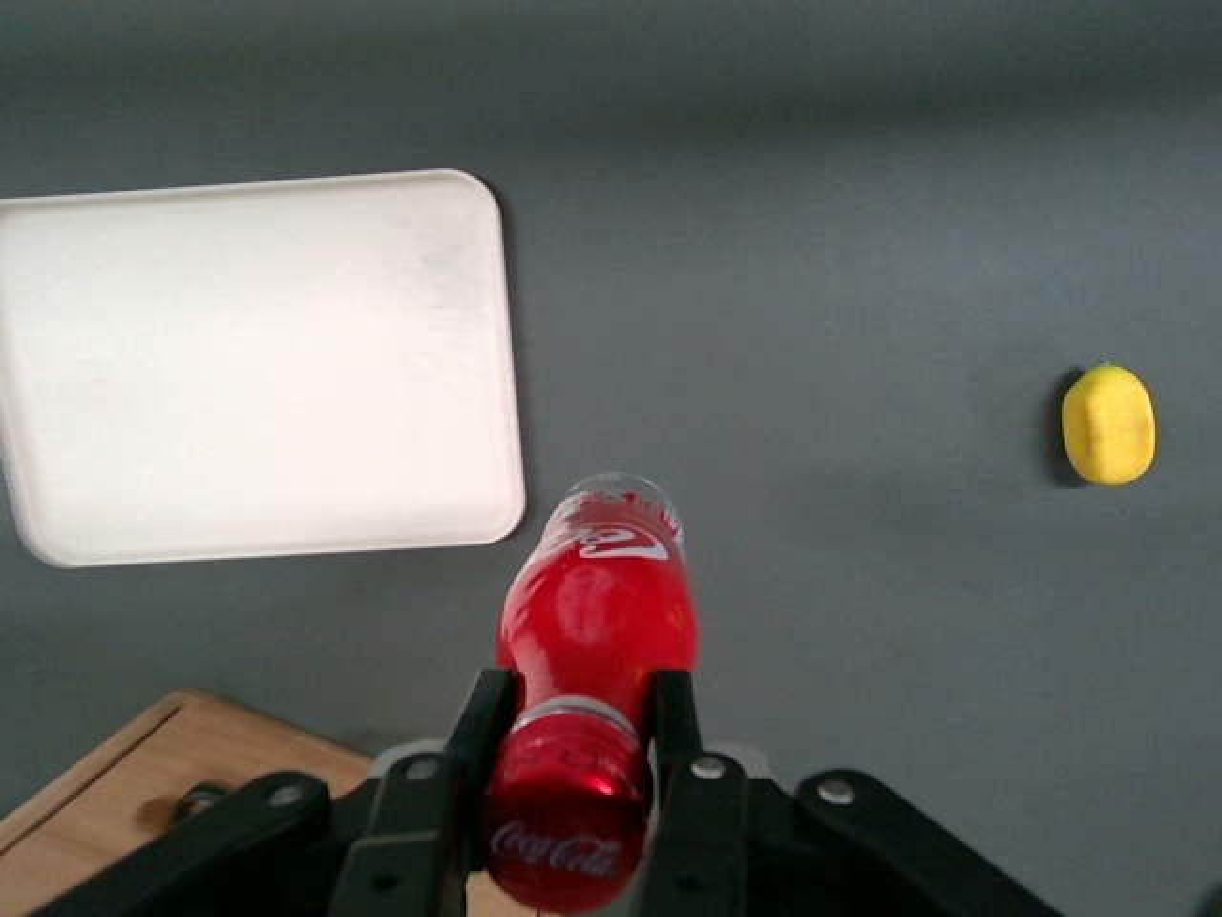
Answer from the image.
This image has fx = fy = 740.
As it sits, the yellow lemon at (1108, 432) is 4.4 cm tall.
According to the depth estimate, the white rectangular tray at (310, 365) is 53.5 cm from the camera.
